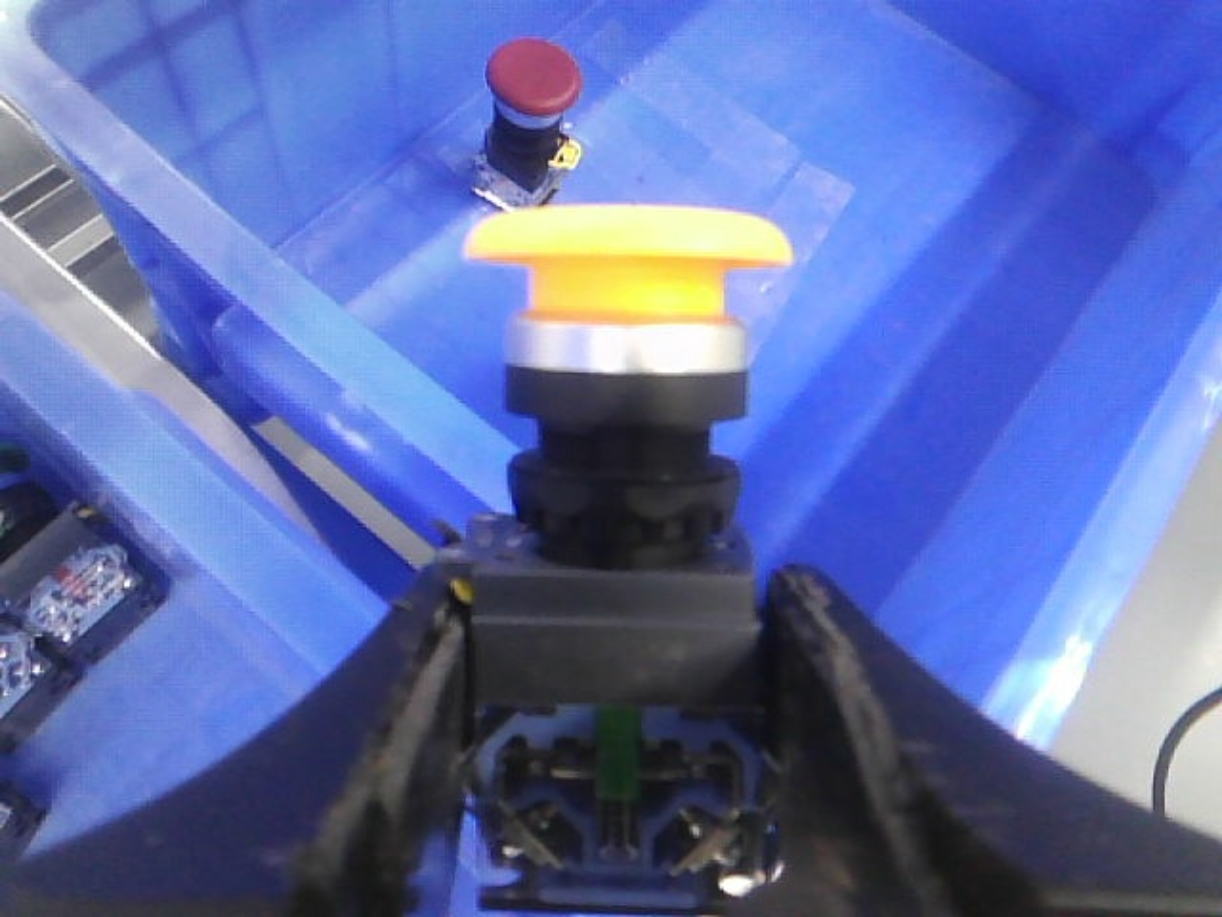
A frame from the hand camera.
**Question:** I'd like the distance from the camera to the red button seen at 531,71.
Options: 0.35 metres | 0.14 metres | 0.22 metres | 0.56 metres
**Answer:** 0.35 metres

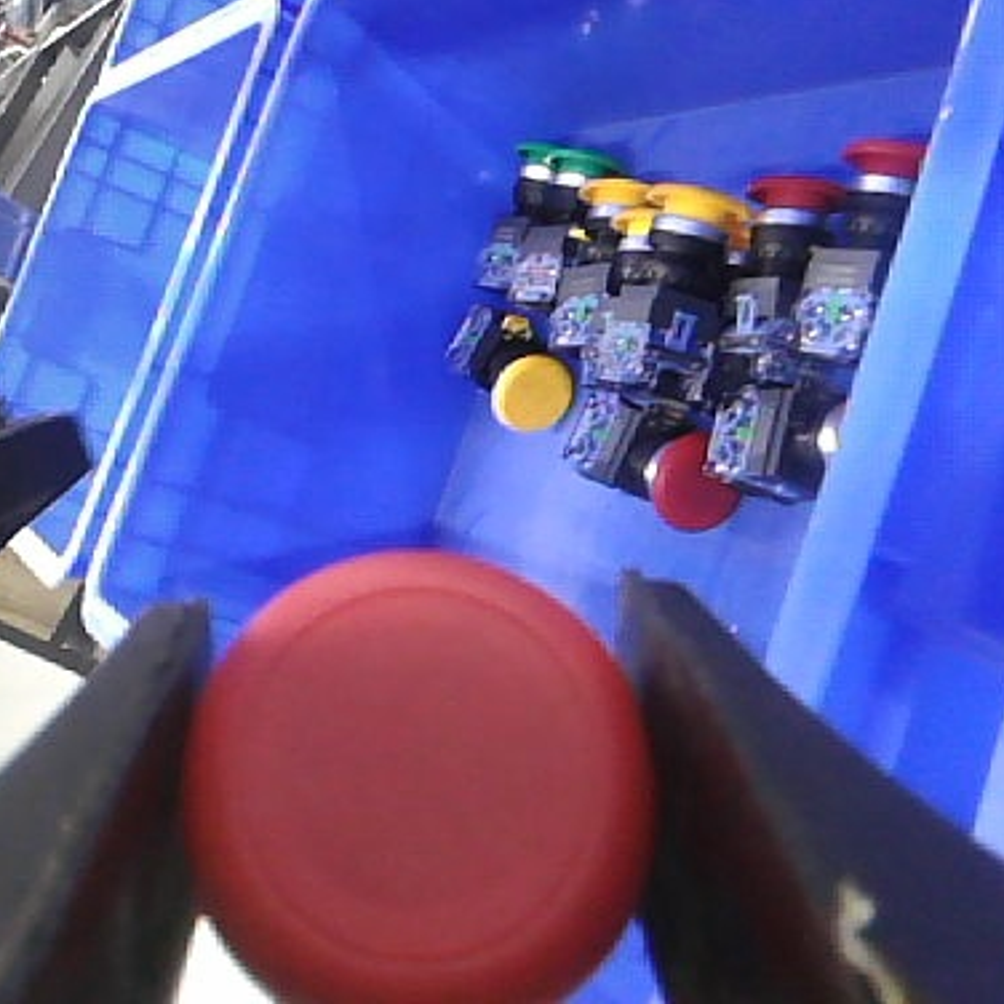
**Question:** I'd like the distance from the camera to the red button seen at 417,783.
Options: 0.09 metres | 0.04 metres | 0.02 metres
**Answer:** 0.09 metres

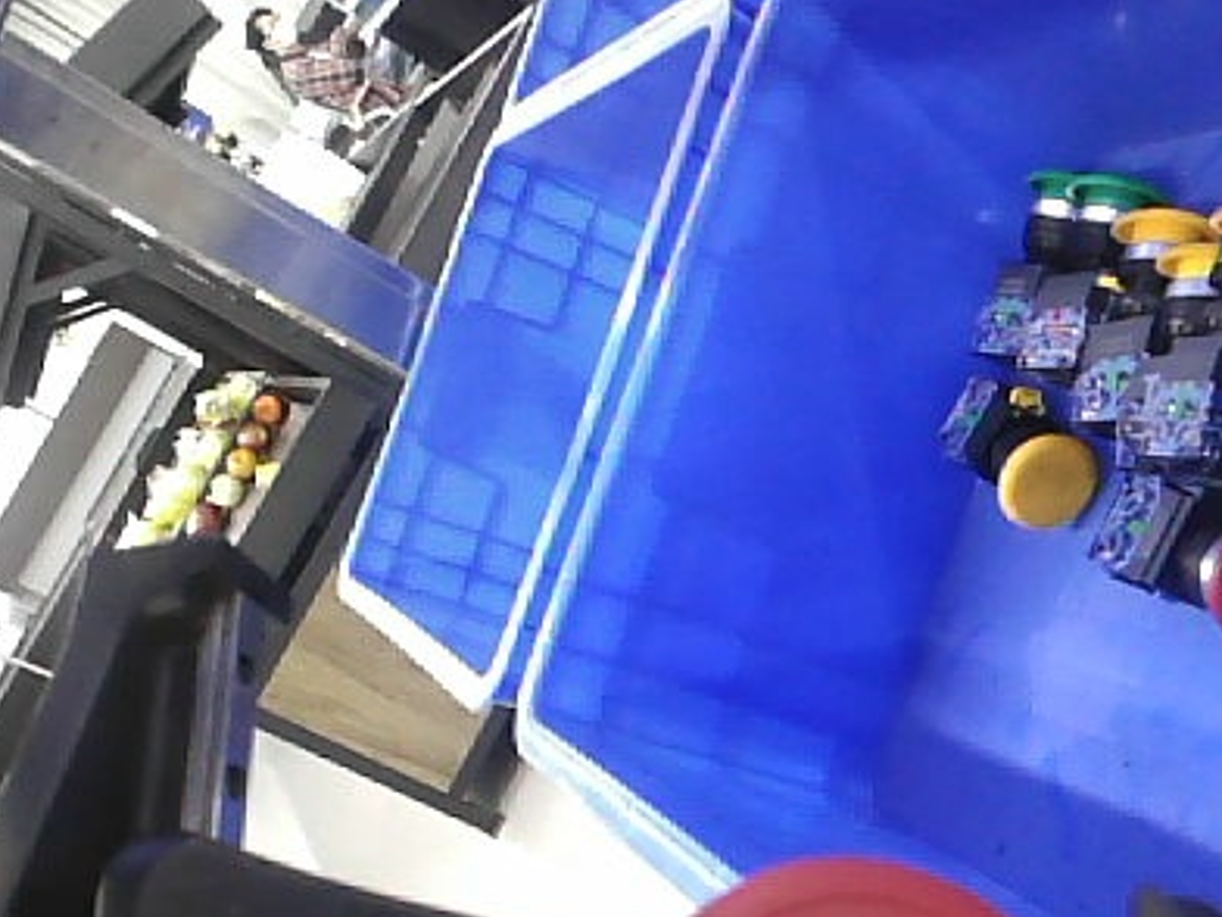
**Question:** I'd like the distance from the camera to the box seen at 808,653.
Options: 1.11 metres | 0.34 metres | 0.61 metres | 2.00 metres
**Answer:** 0.61 metres

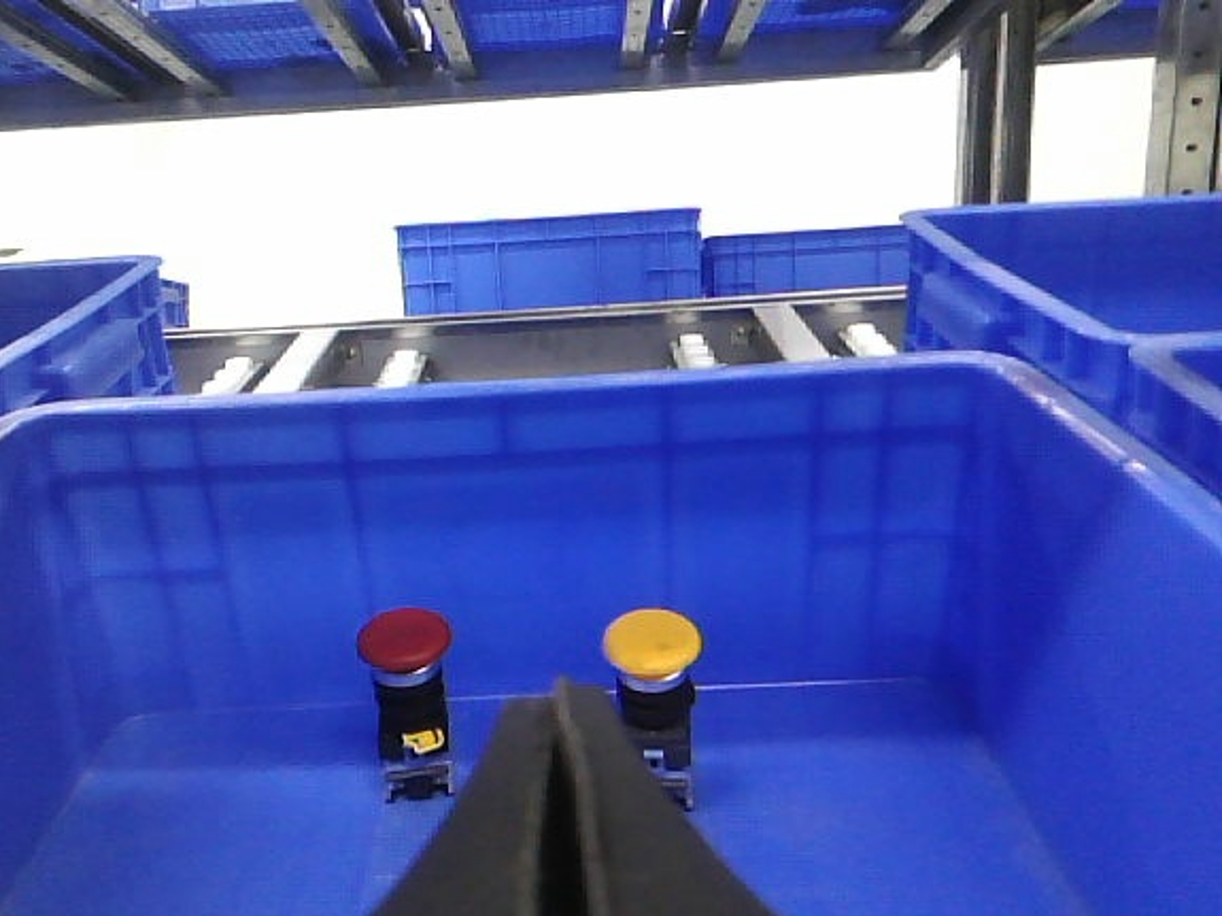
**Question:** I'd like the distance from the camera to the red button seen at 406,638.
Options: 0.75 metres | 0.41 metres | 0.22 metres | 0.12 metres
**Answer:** 0.41 metres

